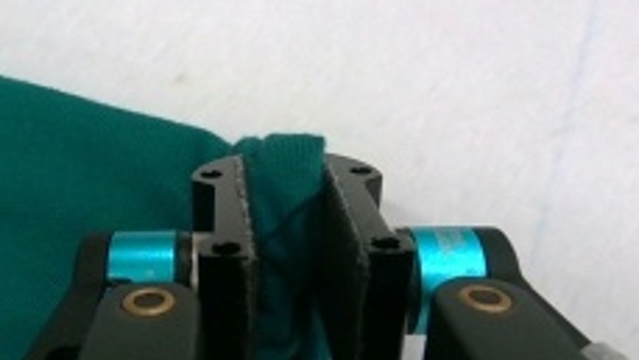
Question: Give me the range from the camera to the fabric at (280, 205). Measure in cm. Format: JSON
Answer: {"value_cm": 10.4}

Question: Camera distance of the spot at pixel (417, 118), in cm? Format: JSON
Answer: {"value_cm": 13.3}

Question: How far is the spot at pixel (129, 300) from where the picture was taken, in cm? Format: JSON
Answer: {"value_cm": 6.8}

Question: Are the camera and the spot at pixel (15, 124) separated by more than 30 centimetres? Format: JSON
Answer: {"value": false}

